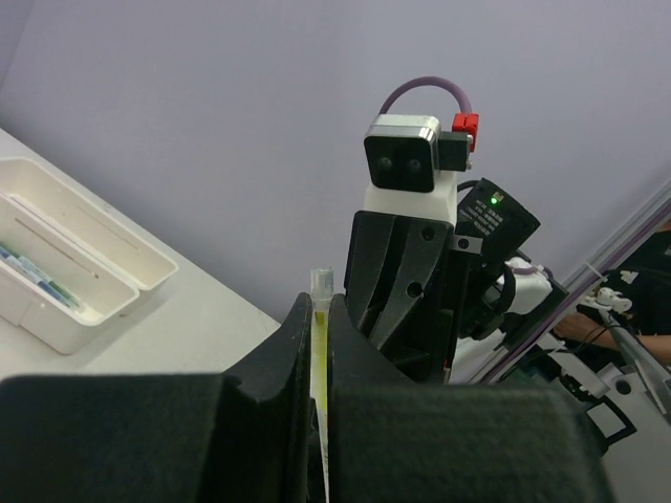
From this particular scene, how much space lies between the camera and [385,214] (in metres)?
0.240

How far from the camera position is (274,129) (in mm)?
704

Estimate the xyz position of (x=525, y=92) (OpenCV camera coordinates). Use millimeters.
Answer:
(290, -256, 640)

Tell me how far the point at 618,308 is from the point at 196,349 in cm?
71.1

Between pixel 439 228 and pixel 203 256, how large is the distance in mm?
648

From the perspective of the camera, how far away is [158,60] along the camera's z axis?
688 millimetres

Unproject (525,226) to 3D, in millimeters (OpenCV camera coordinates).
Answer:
(131, -20, 291)

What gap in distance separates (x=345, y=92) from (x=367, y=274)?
525 millimetres

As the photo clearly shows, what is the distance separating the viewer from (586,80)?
2.051 feet

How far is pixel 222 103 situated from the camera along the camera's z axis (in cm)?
69.9

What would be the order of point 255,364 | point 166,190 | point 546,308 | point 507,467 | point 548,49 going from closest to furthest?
1. point 507,467
2. point 255,364
3. point 546,308
4. point 548,49
5. point 166,190

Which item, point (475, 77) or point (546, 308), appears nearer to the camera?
point (546, 308)

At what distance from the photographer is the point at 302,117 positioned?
694mm

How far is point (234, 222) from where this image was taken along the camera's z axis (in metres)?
0.763

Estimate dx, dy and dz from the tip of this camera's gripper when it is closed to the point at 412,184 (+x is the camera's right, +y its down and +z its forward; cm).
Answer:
(5.1, -6.6, 9.8)

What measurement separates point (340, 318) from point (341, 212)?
0.628 m

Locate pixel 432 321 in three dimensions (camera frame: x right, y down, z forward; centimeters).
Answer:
(5.1, 3.7, 22.9)

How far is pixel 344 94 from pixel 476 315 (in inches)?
18.54

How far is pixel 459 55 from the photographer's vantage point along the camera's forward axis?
0.636 m

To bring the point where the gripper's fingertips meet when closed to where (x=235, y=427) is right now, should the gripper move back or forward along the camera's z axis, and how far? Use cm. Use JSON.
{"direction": "back", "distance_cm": 10.7}

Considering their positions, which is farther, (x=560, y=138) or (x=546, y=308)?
(x=560, y=138)

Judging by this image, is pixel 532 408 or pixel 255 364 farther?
pixel 255 364

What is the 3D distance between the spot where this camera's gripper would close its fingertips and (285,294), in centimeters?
66.0

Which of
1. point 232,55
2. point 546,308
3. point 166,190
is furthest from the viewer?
point 166,190

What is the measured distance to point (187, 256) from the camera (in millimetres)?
789

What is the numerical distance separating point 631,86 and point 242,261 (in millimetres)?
710

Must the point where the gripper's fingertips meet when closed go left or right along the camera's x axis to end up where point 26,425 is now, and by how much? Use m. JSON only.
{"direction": "left", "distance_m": 0.017}
